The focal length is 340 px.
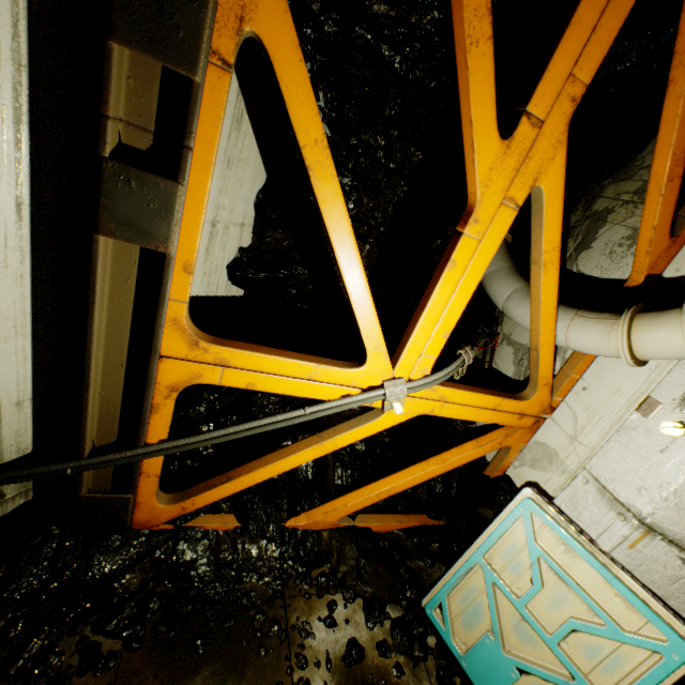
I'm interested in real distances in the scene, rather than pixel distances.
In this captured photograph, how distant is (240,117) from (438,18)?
197 centimetres

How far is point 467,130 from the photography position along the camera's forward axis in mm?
2570

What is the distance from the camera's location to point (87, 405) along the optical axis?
278 cm

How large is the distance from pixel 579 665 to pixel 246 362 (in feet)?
13.4

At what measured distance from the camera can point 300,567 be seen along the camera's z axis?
4.14m

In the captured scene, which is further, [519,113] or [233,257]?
[233,257]

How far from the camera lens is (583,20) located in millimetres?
2330

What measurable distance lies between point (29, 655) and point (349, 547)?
122 inches

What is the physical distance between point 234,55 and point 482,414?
4.07 m

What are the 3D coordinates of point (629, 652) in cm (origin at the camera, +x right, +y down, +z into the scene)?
(246, 266, 294)

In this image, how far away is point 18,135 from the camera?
2.10 metres

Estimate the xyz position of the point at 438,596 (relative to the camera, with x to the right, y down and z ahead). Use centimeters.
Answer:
(111, 294, 396)

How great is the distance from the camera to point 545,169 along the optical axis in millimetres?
2793

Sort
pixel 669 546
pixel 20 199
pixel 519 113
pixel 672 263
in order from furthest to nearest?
1. pixel 672 263
2. pixel 669 546
3. pixel 519 113
4. pixel 20 199

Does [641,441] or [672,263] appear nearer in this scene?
[641,441]

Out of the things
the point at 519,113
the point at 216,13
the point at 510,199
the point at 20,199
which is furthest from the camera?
the point at 510,199

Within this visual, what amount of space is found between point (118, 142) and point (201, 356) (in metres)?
1.56

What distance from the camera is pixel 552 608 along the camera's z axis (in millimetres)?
3330

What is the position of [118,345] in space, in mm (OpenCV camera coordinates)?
(-1813, 22, 2770)

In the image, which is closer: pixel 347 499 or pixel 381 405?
pixel 381 405

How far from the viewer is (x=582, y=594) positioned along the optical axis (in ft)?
10.4

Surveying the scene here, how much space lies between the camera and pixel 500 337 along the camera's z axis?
18.2ft

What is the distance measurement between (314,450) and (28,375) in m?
2.64
